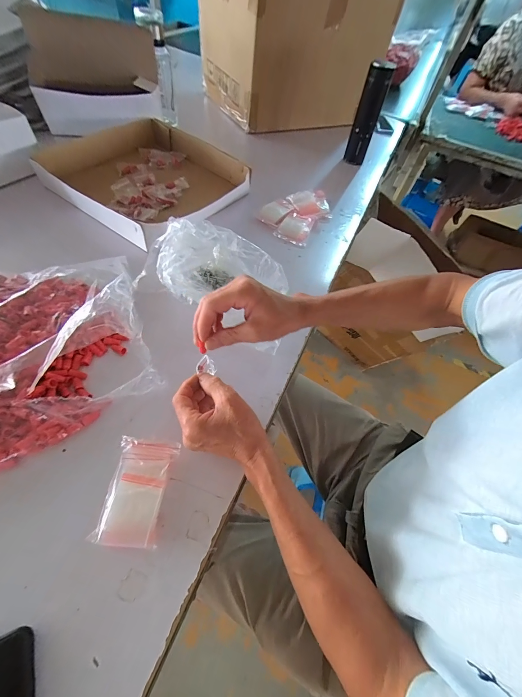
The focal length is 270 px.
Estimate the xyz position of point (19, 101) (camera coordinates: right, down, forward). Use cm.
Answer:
(-63.9, -65.1, 74.3)

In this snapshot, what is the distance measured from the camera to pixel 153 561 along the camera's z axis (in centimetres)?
28.5

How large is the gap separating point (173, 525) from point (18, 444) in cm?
20.5

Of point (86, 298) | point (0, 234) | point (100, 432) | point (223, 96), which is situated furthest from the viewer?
point (223, 96)

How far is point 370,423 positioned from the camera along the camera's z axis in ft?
1.686

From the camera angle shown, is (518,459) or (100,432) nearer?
(518,459)

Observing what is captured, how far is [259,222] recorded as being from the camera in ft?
2.098

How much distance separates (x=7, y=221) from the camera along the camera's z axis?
636 mm

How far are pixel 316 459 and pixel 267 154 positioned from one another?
105.6 centimetres

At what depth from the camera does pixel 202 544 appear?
0.978 ft

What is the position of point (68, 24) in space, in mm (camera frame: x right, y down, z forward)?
(-494, -827, 723)

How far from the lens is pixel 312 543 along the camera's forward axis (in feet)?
0.892

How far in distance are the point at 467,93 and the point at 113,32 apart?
5.964 feet

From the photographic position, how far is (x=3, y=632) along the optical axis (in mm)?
243

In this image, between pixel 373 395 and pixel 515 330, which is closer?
pixel 515 330

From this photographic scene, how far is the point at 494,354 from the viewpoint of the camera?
318 mm

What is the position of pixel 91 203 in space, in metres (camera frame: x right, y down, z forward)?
(-0.335, -0.284, 0.549)

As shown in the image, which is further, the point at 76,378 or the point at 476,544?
the point at 76,378

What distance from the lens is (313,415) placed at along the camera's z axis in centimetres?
53.3

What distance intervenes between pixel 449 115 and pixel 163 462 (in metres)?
1.994

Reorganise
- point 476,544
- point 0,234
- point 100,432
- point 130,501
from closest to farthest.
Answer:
point 476,544 < point 130,501 < point 100,432 < point 0,234

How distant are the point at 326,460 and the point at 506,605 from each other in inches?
13.49

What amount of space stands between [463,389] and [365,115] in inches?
48.85
